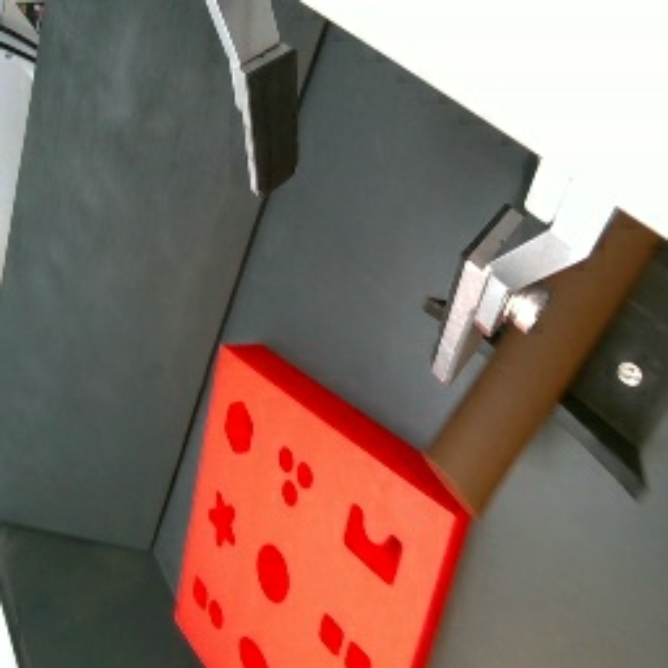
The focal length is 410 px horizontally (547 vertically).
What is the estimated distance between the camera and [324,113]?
364 mm

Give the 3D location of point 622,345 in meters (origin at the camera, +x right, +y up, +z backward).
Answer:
(0.171, -0.004, -0.233)

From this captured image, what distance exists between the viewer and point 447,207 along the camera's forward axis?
30.0cm

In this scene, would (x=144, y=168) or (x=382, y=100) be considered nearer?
(x=382, y=100)

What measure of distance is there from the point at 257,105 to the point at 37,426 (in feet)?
1.508

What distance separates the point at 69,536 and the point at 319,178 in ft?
1.482

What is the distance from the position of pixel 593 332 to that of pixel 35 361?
492 millimetres

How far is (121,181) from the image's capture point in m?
0.377

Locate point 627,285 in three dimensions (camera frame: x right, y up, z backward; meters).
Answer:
(0.152, 0.019, -0.204)

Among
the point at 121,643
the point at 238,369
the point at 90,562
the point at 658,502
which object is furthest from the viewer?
the point at 90,562

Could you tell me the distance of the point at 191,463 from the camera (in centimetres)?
47.9

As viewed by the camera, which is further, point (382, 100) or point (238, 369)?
point (238, 369)

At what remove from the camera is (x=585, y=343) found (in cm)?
19.8

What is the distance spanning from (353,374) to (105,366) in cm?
27.5

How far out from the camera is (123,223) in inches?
15.36

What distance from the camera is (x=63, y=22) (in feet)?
1.088

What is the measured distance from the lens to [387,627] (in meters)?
0.275

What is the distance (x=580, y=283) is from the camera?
0.202 m

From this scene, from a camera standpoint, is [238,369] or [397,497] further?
[238,369]

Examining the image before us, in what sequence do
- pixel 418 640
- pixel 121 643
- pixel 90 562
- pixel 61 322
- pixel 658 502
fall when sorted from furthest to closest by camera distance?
pixel 90 562 → pixel 121 643 → pixel 61 322 → pixel 418 640 → pixel 658 502

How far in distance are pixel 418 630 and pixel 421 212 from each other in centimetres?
21.9

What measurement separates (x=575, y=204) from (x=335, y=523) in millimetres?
252

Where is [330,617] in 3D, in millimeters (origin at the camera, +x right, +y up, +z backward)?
(3, -162, -312)
